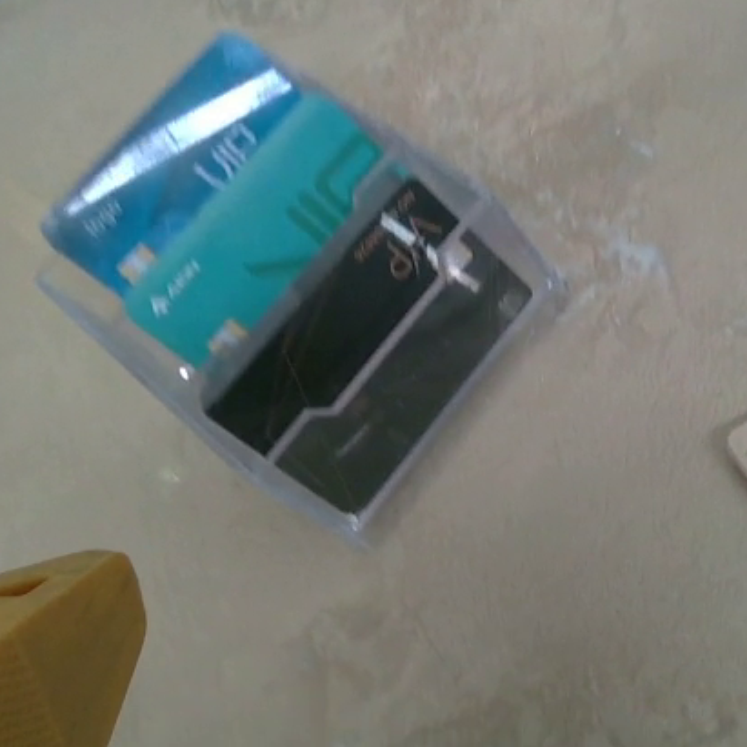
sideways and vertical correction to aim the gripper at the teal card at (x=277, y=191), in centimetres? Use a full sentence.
Aiming the tool tip at the teal card at (x=277, y=191) without moving forward requires 6.2 centimeters to the left and 1.2 centimeters up.
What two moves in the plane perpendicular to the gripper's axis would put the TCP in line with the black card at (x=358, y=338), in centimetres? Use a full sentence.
To line the gripper up with the black card at (x=358, y=338) in its own frame, it should move 3.5 centimeters to the left and 2.2 centimeters down.
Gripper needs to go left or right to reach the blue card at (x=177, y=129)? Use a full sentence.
The lateral correction needed for the blue card at (x=177, y=129) is to the left.
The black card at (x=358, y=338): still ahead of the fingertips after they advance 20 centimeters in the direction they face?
No.
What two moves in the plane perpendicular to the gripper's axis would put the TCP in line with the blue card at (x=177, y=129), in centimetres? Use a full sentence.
To line the gripper up with the blue card at (x=177, y=129) in its own frame, it should move 9.5 centimeters to the left and 2.8 centimeters up.
